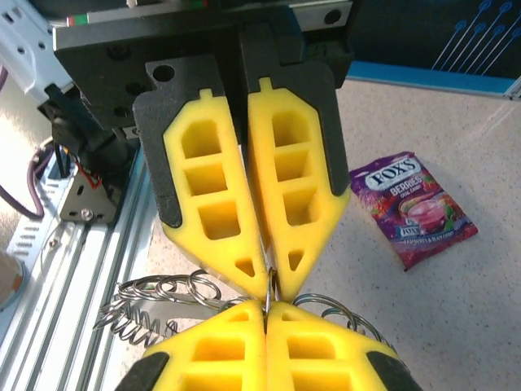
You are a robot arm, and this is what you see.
Query: Determine whether the purple candy packet near (411, 209) is within 75 cm of the end-effector fingertips. True or false?
Result: true
